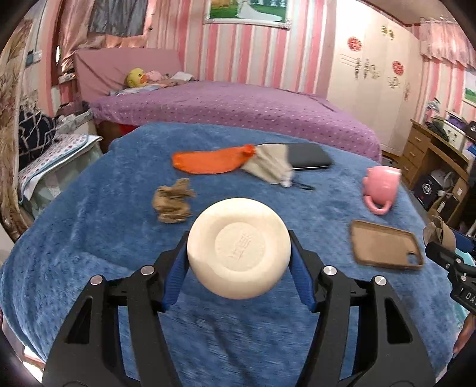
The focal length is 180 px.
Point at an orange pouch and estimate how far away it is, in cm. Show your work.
Pixel: (211, 160)
Edges: (173, 165), (252, 156)
Size in the image = √((252 - 173)² + (165 - 156)²) = 80 px
Actual size ≈ 13.8 cm
Depth = focal length · actual size / size in the image = 180 · 13.8 / 80 = 31.1 cm
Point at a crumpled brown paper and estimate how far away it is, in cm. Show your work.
Pixel: (172, 202)
Edges: (168, 186), (182, 221)
Size in the image = √((182 - 168)² + (221 - 186)²) = 38 px
Actual size ≈ 4.5 cm
Depth = focal length · actual size / size in the image = 180 · 4.5 / 38 = 21.3 cm
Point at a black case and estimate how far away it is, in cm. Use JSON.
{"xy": [309, 156], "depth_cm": 35.4}
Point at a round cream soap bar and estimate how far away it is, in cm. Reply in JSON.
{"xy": [239, 247], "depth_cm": 9.3}
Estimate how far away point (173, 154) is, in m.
0.325
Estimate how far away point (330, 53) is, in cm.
166.4
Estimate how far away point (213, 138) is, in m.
0.393
